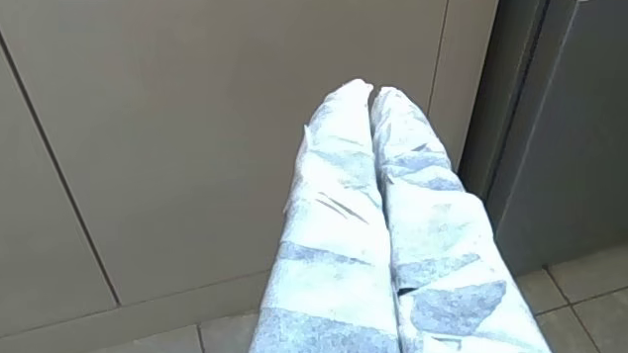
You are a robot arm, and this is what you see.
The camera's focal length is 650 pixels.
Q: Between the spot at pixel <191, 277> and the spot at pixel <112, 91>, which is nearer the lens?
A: spot at pixel <112, 91>
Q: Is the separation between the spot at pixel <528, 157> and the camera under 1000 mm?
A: yes
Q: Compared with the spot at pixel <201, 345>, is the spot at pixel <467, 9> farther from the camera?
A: no
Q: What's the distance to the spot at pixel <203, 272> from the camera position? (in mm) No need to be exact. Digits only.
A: 919
